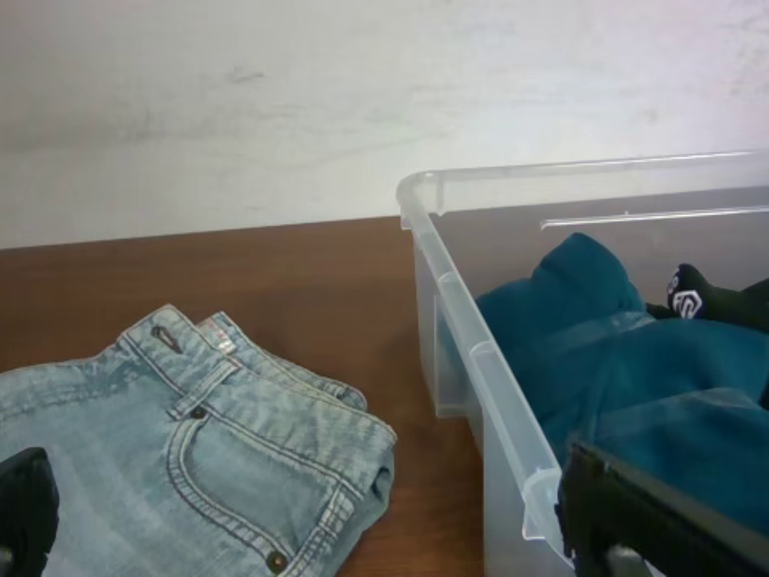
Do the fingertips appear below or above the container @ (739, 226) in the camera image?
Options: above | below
below

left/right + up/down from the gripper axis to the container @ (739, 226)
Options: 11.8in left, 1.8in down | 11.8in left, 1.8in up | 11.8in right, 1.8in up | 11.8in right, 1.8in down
11.8in right, 1.8in down

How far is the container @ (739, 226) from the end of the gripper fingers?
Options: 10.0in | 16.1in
16.1in

